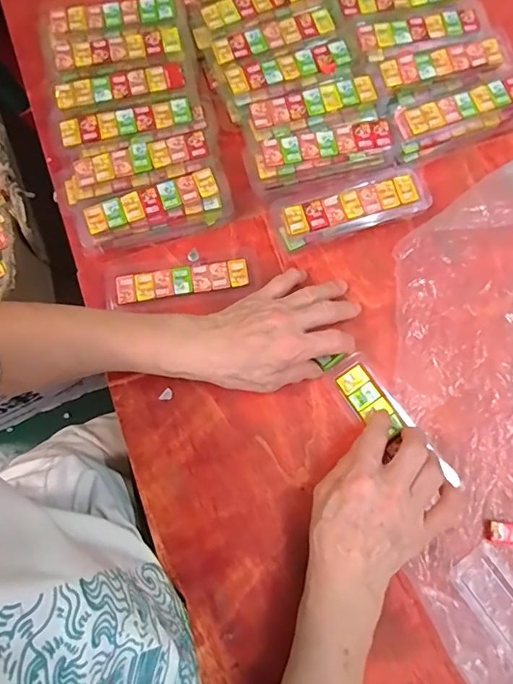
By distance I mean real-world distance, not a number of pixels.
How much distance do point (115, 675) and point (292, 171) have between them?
0.404 m

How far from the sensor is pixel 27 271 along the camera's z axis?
542 millimetres

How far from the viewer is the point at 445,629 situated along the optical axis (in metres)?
0.379

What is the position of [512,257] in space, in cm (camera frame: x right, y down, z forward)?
(24.2, -8.0, 45.7)

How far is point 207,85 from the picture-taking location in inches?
19.08

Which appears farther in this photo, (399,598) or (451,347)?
(451,347)

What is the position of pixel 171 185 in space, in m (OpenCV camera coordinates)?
(-0.077, -0.141, 0.437)

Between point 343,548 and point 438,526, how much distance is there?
0.073 metres

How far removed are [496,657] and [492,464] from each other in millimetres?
150

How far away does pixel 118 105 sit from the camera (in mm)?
452

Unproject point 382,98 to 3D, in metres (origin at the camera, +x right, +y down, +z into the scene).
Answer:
(0.120, -0.232, 0.461)

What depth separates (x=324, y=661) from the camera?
0.330 m

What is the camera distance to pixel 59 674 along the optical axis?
0.228 meters

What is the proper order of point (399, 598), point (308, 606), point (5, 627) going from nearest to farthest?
point (5, 627) < point (308, 606) < point (399, 598)

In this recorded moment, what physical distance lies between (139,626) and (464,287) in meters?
0.380

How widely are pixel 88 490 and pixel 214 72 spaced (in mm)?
417

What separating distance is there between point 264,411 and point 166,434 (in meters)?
0.088

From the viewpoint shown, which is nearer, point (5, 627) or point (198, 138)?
point (5, 627)

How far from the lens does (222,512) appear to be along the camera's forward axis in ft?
1.344

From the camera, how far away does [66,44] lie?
1.518 feet

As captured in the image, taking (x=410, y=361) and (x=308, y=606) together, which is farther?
(x=410, y=361)

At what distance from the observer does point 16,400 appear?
0.930m

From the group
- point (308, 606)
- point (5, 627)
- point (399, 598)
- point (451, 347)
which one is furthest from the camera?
point (451, 347)
